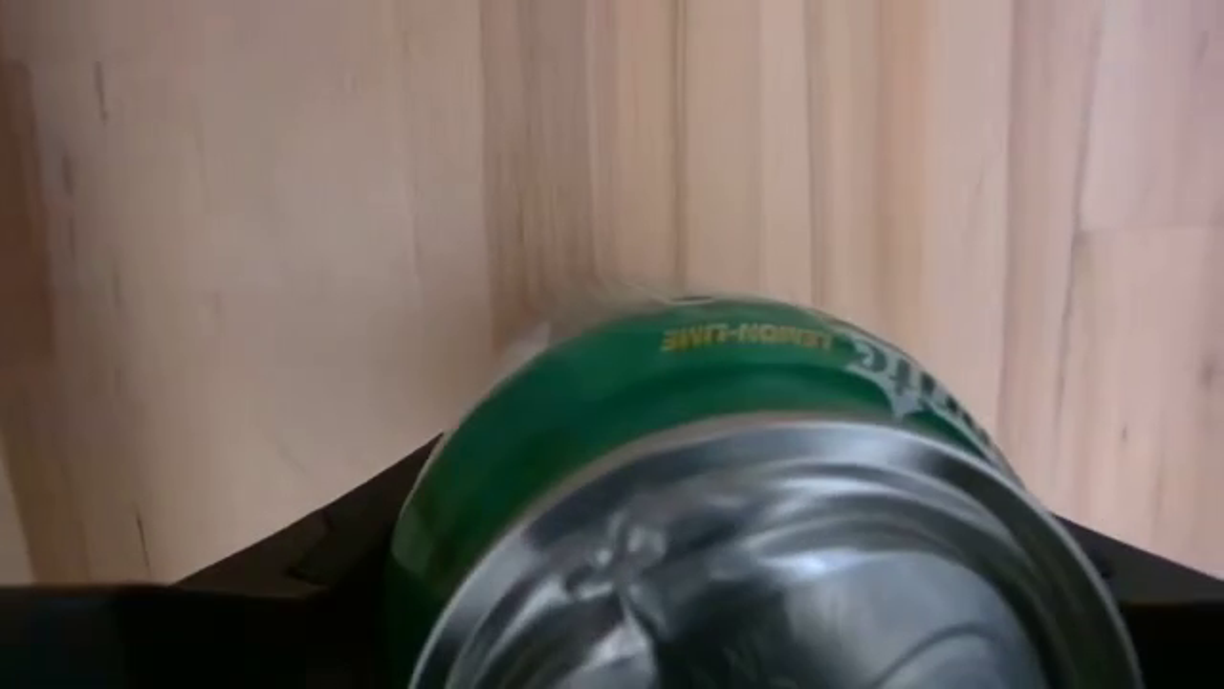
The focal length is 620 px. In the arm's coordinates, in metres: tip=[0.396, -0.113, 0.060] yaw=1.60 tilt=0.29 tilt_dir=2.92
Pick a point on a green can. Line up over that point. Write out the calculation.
Green can: pixel (737, 500)
Where the gripper would land: (667, 453)
Offset right in the picture ≈ -0.004 m
Offset up in the picture ≈ 0.011 m (measured in the arm's xy plane; from this camera angle, the point appears below the landing spot)
Picture right, in the arm's axes = (cos(yaw), sin(yaw)) = (cos(1.60), sin(1.60)) = (-0.029, 1.000)
Picture up, in the arm's axes = (-sin(yaw), cos(yaw)) = (-1.000, -0.029)
Move = offset right · picture right + offset up · picture up = -0.004 · (-0.029, 1.000) + 0.011 · (-1.000, -0.029) = (-0.011, -0.004) m
New position = tip + move = (0.396, -0.113) + (-0.011, -0.004) = (0.385, -0.117) m
Length of the move = √((-0.011)² + (-0.004)²) = 0.012 m
Already lined up (within 0.02 m)? 0.012 < 0.02, so yes
